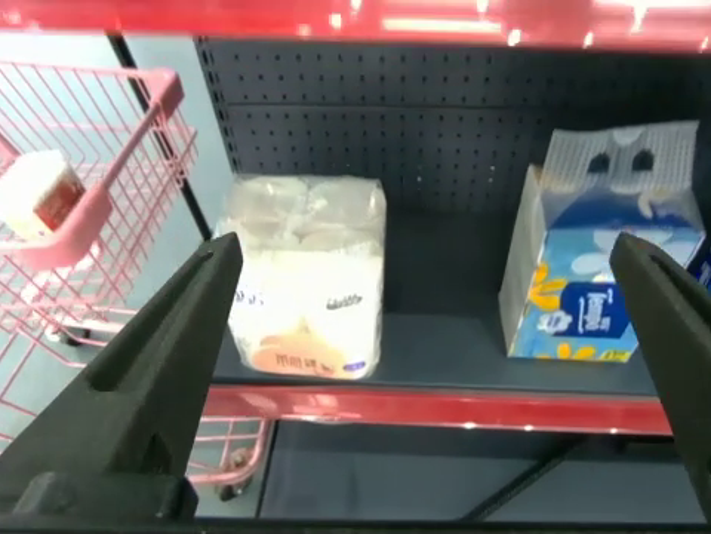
> Between pixel <234, 488> and pixel <425, 209>, what's closest to the camera?
pixel <425, 209>
> how far is pixel <169, 147> from pixel <479, 131> in real life
(in inches) Round it.
16
> So which is further, pixel <667, 74> or pixel <667, 301>?
pixel <667, 74>
> does the camera sit more than 20 inches from pixel <162, 270>
Yes or no?
yes
> What depth would a depth sensor at the camera report for pixel <479, 131> in inches? Round it.
24
> Find the depth of pixel <169, 147>. (in inches) Round it.
25
